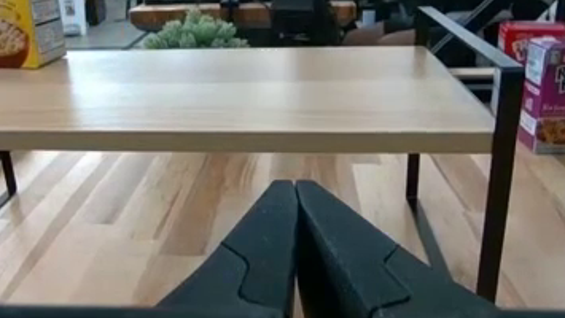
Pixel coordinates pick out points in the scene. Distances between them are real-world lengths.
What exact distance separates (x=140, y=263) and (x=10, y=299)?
98 millimetres

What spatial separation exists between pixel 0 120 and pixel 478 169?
1.506 feet

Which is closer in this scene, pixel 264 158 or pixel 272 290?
pixel 272 290

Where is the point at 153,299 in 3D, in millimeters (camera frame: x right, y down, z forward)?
(-95, 102, 380)

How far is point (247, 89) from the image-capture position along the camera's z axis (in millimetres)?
346

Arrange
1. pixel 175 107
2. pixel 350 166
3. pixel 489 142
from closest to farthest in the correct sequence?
pixel 489 142, pixel 175 107, pixel 350 166

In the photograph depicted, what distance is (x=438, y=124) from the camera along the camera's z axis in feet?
0.911

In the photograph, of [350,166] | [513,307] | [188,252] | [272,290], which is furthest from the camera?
[350,166]

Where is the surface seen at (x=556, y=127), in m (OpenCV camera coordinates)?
(0.301, -0.035, 0.582)

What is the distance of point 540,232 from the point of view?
452 mm

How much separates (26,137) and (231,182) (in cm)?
28.6

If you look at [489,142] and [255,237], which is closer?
[255,237]

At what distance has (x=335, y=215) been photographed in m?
0.088

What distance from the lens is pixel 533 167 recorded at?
1.844ft

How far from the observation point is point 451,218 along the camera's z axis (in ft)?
1.554

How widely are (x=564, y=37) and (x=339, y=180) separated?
0.308m

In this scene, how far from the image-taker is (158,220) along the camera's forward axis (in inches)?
18.88

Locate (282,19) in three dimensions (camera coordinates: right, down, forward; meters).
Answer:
(0.000, -0.192, 0.699)

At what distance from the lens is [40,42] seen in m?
0.355

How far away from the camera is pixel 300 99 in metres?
0.319

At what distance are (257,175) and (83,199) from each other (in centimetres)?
18.0

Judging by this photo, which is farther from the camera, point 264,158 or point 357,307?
point 264,158

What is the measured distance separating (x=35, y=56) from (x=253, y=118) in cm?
19.3
